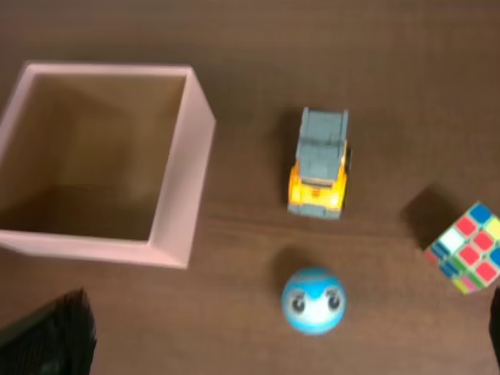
Please state whether the yellow toy truck near (323, 155) is down or up from the colour cube near (478, 246) in the image frame.
Answer: Up.
In the frame, which way do you look from the yellow toy truck near (323, 155) to find the blue round face toy near (313, 295): down or up?
Answer: Down.
Relative position in the image: is the colour cube near (478, 246) right or left of the blue round face toy near (313, 295)?
Answer: Right.
If the yellow toy truck near (323, 155) were picked up and set down at the colour cube near (478, 246), which way would it have moved across the image: left or right?
Answer: Right.
